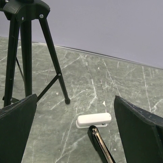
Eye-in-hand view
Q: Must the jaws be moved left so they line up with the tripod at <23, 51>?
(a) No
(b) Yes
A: b
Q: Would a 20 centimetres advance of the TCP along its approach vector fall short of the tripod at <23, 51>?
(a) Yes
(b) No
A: b
